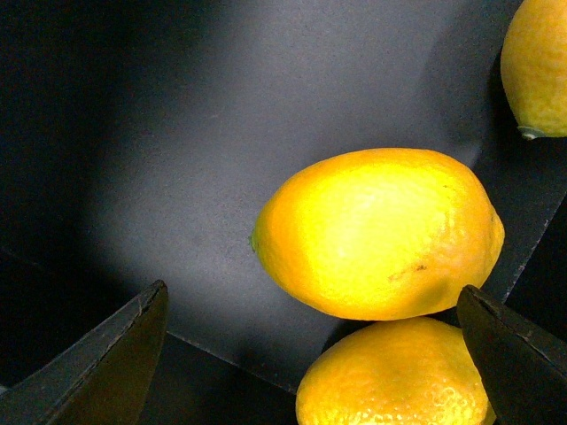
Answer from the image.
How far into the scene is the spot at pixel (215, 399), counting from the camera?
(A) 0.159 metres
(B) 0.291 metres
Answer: (A)
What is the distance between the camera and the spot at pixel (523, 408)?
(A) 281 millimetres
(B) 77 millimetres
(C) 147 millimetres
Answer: (B)
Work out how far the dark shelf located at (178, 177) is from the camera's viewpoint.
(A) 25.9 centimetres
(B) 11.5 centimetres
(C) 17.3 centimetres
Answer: (C)
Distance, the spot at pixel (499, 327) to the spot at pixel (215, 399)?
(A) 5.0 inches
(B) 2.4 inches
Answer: (A)
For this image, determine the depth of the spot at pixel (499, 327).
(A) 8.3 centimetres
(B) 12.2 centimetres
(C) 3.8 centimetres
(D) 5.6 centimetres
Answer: (A)
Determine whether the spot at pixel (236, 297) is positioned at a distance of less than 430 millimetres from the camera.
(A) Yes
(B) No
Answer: (A)
